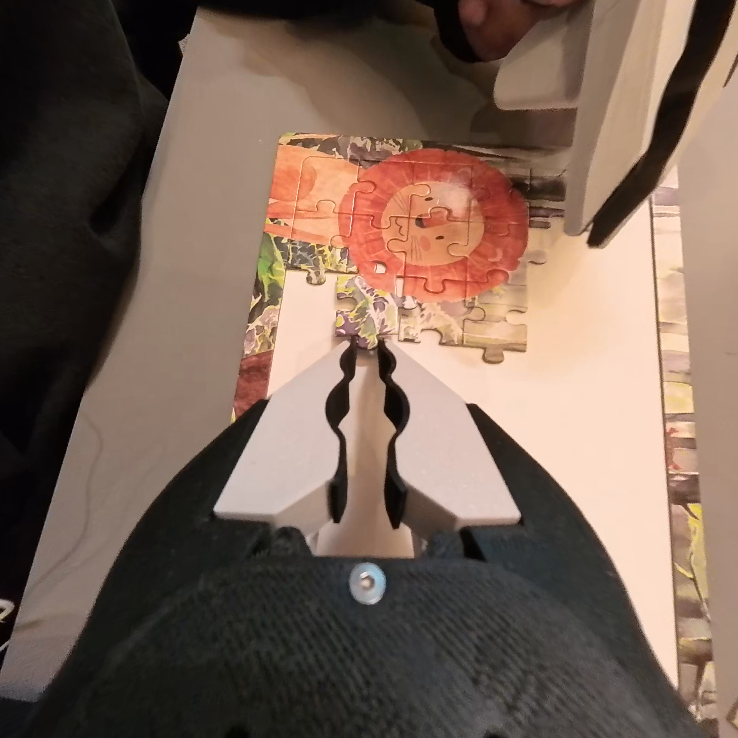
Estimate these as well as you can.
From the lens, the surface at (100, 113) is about 15 centimeters away.
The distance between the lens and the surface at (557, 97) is 11 centimeters.
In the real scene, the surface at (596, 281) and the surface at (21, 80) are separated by 27 centimeters, point to point.
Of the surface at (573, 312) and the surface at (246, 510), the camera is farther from the surface at (573, 312).
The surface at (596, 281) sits 16 centimeters from the camera.
